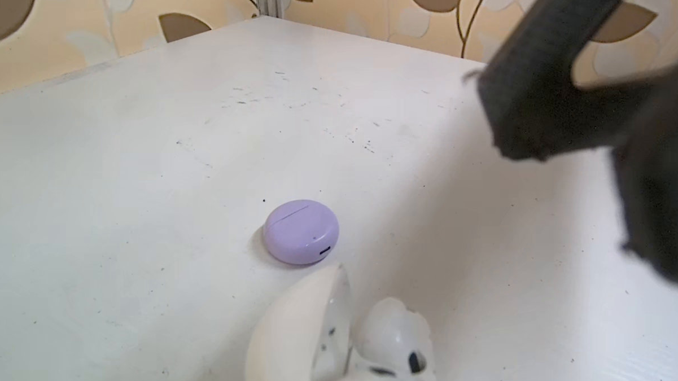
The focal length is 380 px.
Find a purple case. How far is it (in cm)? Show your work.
Position in the image: (302, 224)
Edge pixels: (263, 232), (339, 232)
Apparent span = 339 - 263 = 76 px
Physical span ~ 4.9 cm
Depth = focal length * physical span / apparent span = 380 * 4.9 / 76 = 24.5 cm
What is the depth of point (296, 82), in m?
0.48
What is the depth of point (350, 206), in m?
0.30
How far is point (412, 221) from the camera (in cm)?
29.4
